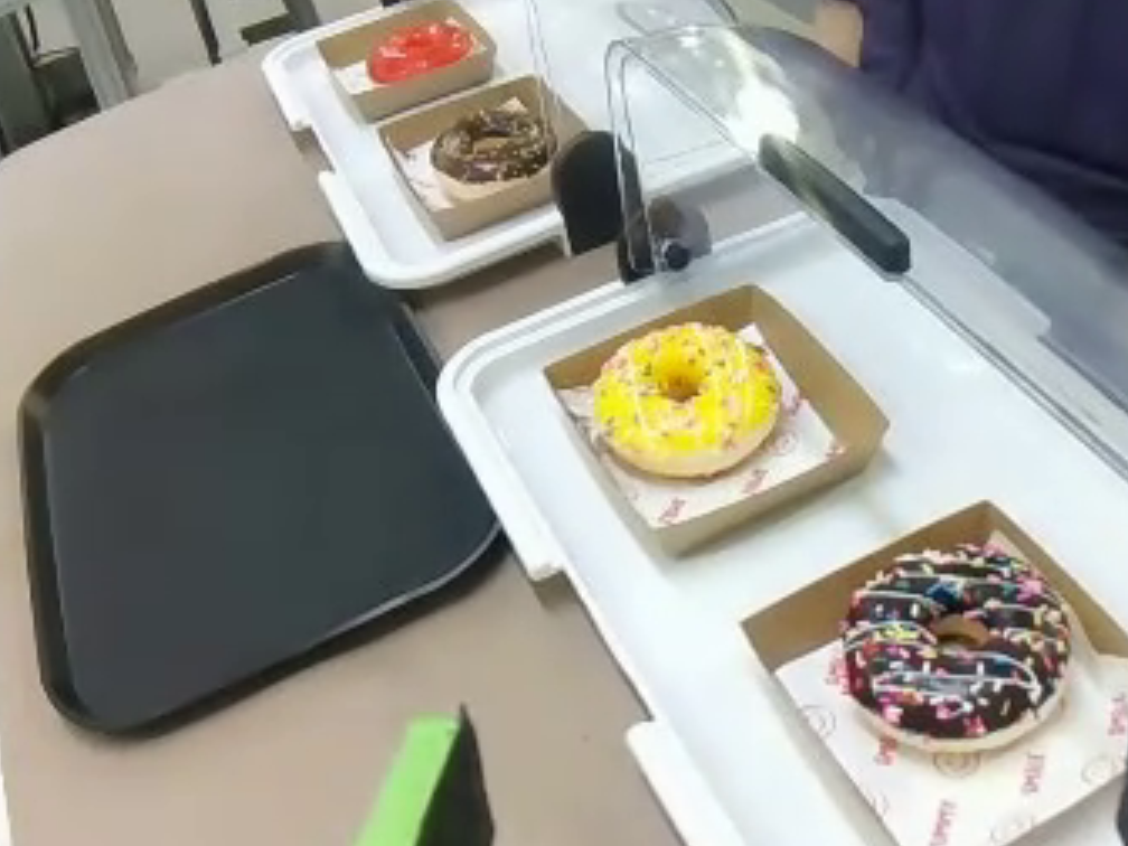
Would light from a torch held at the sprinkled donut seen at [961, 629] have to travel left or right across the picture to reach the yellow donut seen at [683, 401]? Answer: left
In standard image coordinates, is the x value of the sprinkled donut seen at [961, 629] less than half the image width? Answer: no
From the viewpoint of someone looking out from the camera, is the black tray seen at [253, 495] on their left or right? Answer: left
